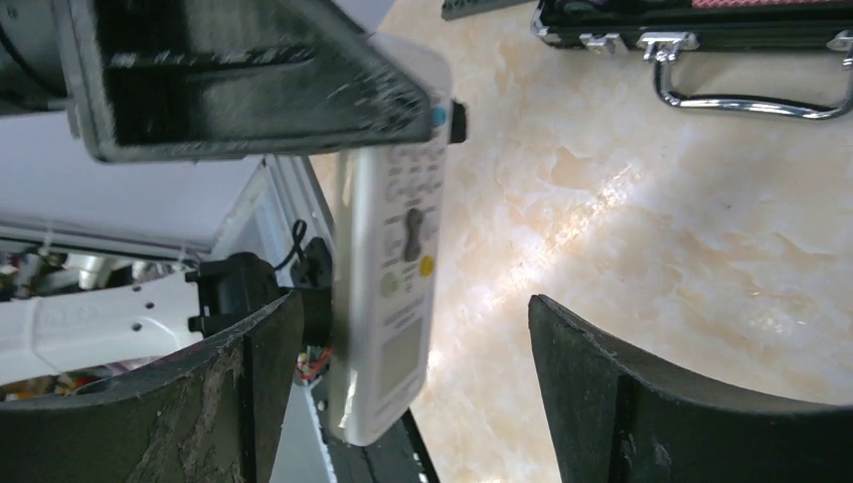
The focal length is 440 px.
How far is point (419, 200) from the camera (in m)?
0.140
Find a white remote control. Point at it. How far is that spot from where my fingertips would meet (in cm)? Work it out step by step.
Where the fingertips would meet: pixel (415, 304), depth ≈ 14.9 cm
White remote control: pixel (389, 175), depth ≈ 12.5 cm
Forward = object depth - fingertip depth = 12.5 - 14.9 = -2.4 cm
Right of the fingertips ≈ -0.7 cm
Down from the fingertips ≈ -4.0 cm
Total distance = √(forward² + right² + down²) = √((-2.4)² + (-0.7)² + (-4.0)²) = 4.7 cm
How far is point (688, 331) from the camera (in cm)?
26.1
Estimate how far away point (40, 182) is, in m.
0.552
